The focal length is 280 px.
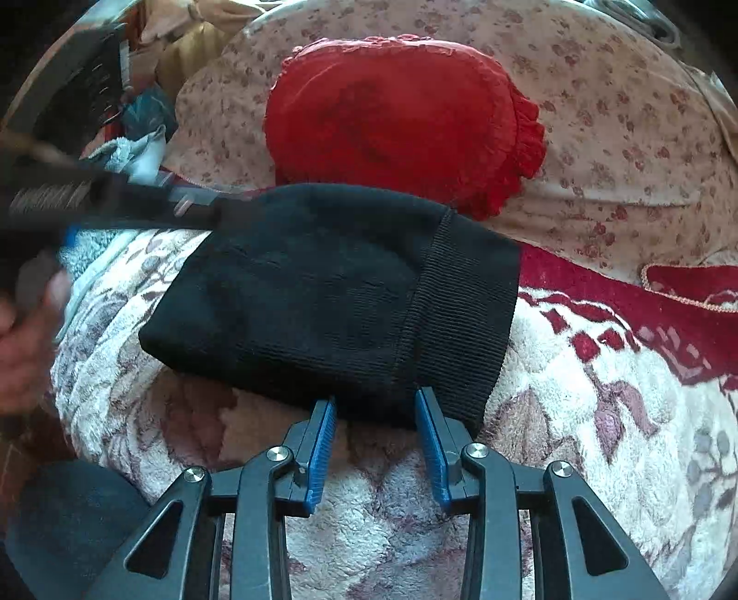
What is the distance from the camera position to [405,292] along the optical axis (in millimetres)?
138

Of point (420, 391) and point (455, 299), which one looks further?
point (455, 299)

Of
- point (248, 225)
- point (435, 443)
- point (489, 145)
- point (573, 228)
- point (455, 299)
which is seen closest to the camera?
point (435, 443)

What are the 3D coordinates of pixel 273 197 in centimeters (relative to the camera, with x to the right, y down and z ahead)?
(-6.7, -9.0, 17.3)

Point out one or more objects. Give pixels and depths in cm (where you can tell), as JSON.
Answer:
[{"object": "floral blanket", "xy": [577, 462]}, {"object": "red cushion", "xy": [397, 120], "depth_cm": 28.5}, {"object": "folded black pants", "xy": [323, 296], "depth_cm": 14.0}]

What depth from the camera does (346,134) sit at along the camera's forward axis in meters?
0.313

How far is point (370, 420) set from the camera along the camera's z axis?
0.132 meters

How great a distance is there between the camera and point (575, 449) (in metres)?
0.114

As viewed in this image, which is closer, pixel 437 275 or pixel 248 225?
pixel 437 275

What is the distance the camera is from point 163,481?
0.112 meters

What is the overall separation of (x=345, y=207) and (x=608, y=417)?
20.9cm

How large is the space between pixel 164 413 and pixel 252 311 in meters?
0.092

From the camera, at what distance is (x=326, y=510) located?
4.26 inches

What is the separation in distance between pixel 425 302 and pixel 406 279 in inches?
0.67

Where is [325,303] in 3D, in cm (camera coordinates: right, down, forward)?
(-2.2, -1.1, 13.7)

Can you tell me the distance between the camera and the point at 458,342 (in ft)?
0.413

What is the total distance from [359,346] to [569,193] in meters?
0.407

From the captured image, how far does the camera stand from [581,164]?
292 millimetres
